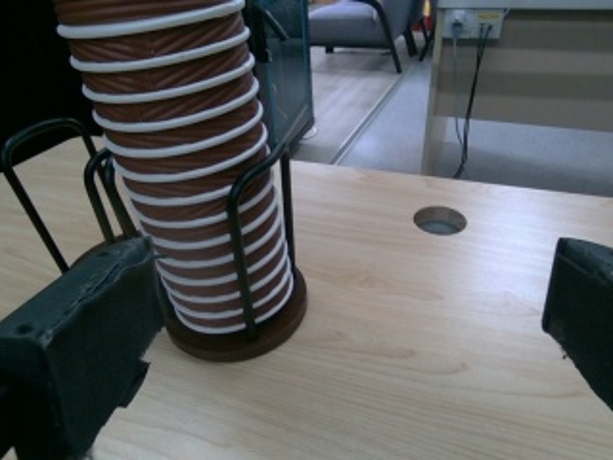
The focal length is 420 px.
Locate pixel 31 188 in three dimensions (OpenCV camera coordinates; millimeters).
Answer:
(-332, -50, 508)

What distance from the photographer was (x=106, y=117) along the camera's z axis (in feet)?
0.659

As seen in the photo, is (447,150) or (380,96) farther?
(380,96)

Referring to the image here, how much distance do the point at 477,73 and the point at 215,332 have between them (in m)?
1.362

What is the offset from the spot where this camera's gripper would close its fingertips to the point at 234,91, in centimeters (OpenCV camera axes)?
(-4.7, -7.4, 9.2)

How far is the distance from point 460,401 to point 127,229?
8.89 inches

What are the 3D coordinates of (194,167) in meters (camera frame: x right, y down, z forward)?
(-0.056, -0.031, 0.208)

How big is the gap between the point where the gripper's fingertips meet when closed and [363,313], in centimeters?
20.4

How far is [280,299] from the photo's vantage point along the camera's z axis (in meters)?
0.287

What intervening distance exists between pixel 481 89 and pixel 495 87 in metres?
0.041

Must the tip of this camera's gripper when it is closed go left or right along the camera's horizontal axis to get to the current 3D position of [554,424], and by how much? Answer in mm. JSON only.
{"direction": "right", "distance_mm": 128}

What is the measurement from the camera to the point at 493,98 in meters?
1.368

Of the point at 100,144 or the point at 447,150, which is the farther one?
the point at 447,150

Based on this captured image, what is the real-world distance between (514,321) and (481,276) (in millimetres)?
48

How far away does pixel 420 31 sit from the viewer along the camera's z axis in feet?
11.586

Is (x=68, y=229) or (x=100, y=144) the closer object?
(x=68, y=229)

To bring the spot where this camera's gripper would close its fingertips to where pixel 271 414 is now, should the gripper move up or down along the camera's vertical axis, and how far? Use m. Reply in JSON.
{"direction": "down", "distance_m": 0.103}

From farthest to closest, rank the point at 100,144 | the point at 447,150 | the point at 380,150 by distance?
the point at 380,150, the point at 447,150, the point at 100,144

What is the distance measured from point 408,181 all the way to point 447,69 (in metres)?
1.092

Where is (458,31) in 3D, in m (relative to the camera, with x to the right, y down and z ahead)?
(0.481, -0.625, 1.294)

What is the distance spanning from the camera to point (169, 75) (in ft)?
0.601

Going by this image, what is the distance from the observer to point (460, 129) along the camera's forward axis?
80.60 inches

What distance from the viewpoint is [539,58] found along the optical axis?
1.255m

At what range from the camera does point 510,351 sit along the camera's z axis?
0.884 ft

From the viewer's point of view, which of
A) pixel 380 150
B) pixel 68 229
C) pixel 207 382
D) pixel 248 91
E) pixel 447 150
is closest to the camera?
pixel 248 91

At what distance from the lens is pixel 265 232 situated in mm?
254

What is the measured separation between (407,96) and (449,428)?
8.799 feet
